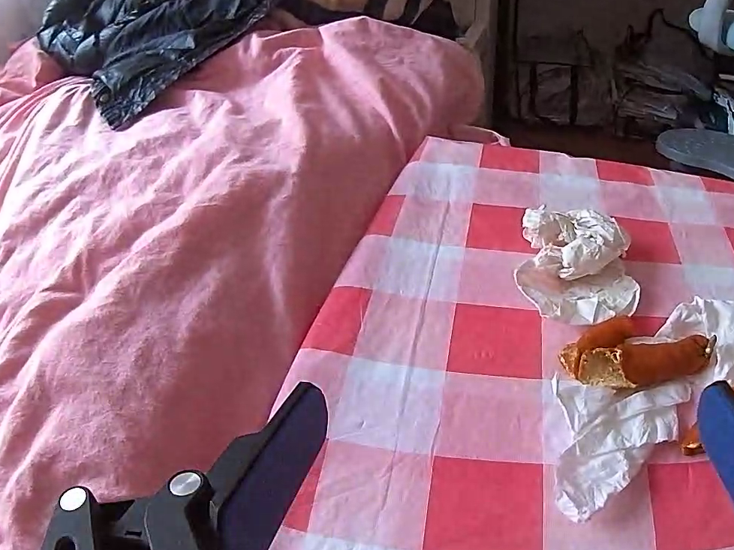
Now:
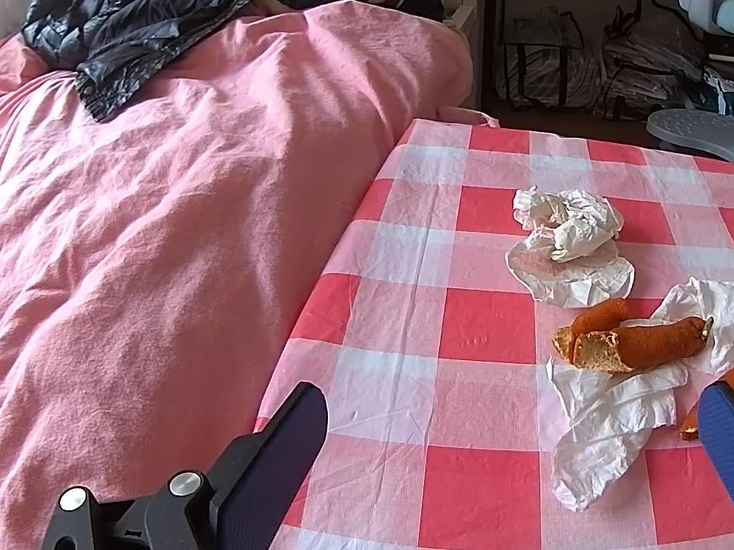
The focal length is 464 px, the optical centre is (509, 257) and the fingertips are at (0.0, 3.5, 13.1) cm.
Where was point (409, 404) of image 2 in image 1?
[416, 414]
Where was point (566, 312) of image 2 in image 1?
[572, 328]
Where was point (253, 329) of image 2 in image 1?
[265, 338]
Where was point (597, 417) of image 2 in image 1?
[600, 432]
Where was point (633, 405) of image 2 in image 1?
[636, 420]
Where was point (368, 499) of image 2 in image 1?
[374, 505]
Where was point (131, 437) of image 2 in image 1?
[142, 439]
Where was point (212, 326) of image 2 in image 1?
[225, 334]
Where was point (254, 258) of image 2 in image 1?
[267, 268]
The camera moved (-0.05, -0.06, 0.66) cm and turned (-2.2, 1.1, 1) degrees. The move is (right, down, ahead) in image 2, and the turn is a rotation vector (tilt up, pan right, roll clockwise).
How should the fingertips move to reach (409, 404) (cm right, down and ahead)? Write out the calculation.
In image 1: (416, 414)
Lens distortion: small
Corrected for the turn = (416, 414) rotated by (2.2, -1.1, -1) degrees = (410, 397)
Disparity in y = 397 - 404 = -7 px, too small to triangulate
Estimated depth ≈ 22.9 cm
Right of the camera ≈ -5.2 cm
Down from the camera ≈ 7.6 cm
From the fingertips = (right, down, depth) - fingertips = (-5.2, 7.6, 22.9) - (0.0, 3.5, 13.1) = (-5.2, 4.1, 9.8) cm
If I closed now, would that point be between the fingertips? no
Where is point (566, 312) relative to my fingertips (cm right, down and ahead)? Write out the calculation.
In image 1: (572, 328)
Lens distortion: small
Corrected for the turn = (572, 328) rotated by (2.2, -1.1, -1) degrees = (564, 309)
Disparity in y = 309 - 312 = -3 px, too small to triangulate
Estimated depth ≈ 28.7 cm
Right of the camera = (x - centre x) · depth / focal length = (566 - 509) · 28.7 / 464 = 3.5 cm
Down from the camera = (y - centre y) · depth / focal length = (312 - 257) · 28.7 / 464 = 3.4 cm
From the fingertips = (right, down, depth) - fingertips = (3.5, 3.4, 28.7) - (0.0, 3.5, 13.1) = (3.5, -0.1, 15.6) cm
If I closed now, would that point be between the fingertips? no
